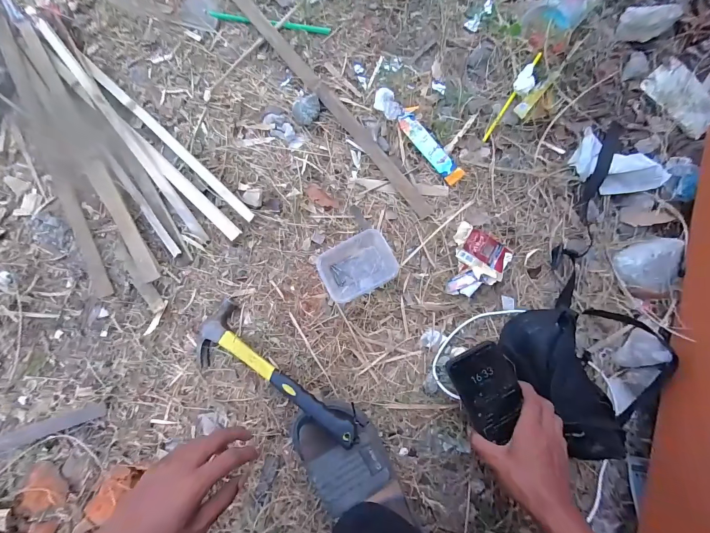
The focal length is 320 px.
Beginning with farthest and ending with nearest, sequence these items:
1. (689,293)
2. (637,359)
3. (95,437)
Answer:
1. (689,293)
2. (637,359)
3. (95,437)

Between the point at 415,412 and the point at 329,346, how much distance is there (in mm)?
164

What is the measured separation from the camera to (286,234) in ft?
1.668

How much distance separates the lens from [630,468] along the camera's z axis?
20.00 inches

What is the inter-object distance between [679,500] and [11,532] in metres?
1.042

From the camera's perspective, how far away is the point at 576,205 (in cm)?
55.2

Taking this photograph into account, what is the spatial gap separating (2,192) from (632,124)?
42.30 inches

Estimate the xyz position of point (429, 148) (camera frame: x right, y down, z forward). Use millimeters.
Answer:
(127, -199, 534)

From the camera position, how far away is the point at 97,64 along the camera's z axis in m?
0.536

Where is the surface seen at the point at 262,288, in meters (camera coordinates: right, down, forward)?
(-0.143, 0.034, 0.488)

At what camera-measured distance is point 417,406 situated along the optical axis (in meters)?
0.479

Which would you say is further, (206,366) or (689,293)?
(689,293)

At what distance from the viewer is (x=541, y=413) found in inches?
15.82

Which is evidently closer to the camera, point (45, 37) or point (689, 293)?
point (45, 37)

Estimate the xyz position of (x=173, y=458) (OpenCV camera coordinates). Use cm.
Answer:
(-18.5, 19.5, 32.2)

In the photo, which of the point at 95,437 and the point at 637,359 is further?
the point at 637,359

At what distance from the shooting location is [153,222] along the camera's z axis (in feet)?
1.603

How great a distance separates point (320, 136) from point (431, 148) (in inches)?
7.45

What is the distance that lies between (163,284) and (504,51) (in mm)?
700

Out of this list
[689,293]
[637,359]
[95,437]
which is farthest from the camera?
[689,293]

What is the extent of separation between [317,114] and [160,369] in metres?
0.465

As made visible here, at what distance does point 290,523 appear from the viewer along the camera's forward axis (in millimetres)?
436

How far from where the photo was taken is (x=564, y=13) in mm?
508
